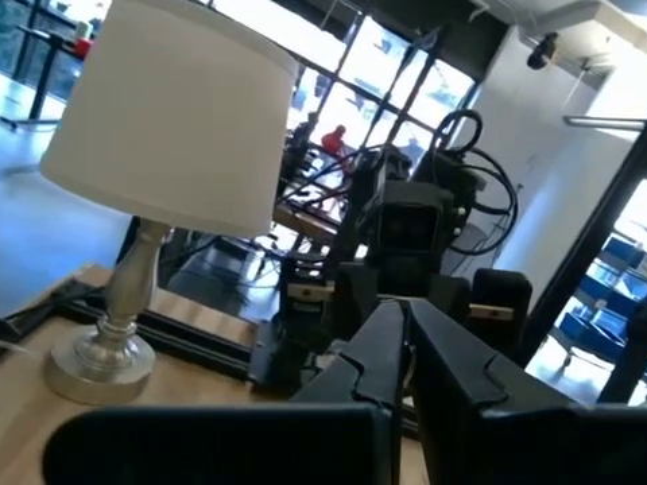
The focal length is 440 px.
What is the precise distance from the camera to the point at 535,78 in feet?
14.835

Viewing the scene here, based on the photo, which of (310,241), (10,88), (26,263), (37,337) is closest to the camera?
(37,337)

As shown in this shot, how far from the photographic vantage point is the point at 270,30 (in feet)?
13.168

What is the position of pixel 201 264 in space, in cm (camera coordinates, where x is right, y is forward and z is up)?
(-76.3, 285.2, -14.1)

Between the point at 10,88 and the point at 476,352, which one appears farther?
the point at 10,88

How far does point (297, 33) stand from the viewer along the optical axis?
4.008 metres

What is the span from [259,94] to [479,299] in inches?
12.15

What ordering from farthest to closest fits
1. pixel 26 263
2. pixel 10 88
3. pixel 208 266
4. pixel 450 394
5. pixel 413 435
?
pixel 10 88 → pixel 208 266 → pixel 26 263 → pixel 413 435 → pixel 450 394

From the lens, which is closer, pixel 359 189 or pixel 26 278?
pixel 359 189

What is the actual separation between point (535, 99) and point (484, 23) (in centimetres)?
97.8

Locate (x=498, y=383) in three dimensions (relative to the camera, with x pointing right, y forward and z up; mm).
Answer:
(26, 62, -21)

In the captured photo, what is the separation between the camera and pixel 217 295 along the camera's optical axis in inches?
101.20

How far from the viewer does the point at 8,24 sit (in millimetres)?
4169

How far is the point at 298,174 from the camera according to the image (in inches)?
85.98

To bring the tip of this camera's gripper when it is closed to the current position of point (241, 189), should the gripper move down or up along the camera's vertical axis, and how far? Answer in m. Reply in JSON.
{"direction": "up", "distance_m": 0.078}

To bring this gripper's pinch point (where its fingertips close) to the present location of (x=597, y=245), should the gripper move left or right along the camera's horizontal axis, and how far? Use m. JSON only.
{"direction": "right", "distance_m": 0.429}

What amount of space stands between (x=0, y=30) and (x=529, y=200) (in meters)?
5.398

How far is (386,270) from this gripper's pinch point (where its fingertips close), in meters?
0.229

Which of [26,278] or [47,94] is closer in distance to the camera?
[26,278]

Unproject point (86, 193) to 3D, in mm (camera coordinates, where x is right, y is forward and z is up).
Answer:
(-223, 436, 47)

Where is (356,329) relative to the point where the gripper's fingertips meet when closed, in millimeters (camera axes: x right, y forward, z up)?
(3, 206, -43)

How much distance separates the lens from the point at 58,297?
0.708 metres

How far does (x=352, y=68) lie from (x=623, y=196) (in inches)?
147.13

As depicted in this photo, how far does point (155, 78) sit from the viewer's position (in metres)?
0.432

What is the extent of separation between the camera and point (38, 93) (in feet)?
13.604

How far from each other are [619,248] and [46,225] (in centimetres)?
516.9

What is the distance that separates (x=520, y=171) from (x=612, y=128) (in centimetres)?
98.3
